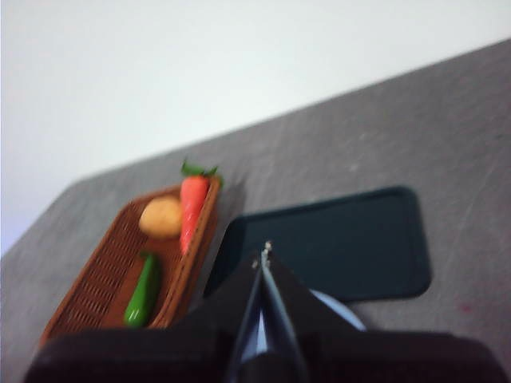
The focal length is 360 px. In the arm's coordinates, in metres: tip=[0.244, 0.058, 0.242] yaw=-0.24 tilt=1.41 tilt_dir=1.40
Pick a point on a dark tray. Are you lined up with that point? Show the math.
Dark tray: at (344, 243)
Going straight down, the gripper lands: below the image
Error right in the image ≈ 0.024 m
Error up in the image ≈ 0.225 m
Image right, in the arm's axes = (cos(yaw), sin(yaw)) = (cos(-0.24), sin(-0.24)) = (0.971, -0.238)
Image up, in the arm's axes = (-sin(yaw), cos(yaw)) = (0.238, 0.971)
Move = error right × image right + error up × image up = 0.024 × (0.971, -0.238) + 0.225 × (0.238, 0.971) = (0.077, 0.213) m
Goal = tip + move = (0.244, 0.058) + (0.077, 0.213) = (0.321, 0.271) m
Length of the move = √(0.077² + 0.213²) = 0.226 m
Lined up (within 0.02 m)? 0.226 ≥ 0.02, so no
